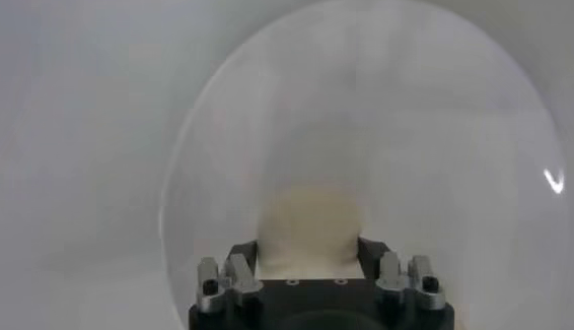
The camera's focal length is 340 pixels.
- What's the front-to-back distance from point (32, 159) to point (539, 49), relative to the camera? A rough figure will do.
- 59 mm.
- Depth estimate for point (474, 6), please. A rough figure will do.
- 271 mm.
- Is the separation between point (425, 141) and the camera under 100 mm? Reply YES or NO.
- NO.
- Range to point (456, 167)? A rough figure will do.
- 263 mm.
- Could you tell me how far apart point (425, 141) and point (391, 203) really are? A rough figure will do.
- 55 mm.
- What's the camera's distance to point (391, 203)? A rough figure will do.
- 257 mm.
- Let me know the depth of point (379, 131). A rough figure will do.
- 251 mm.
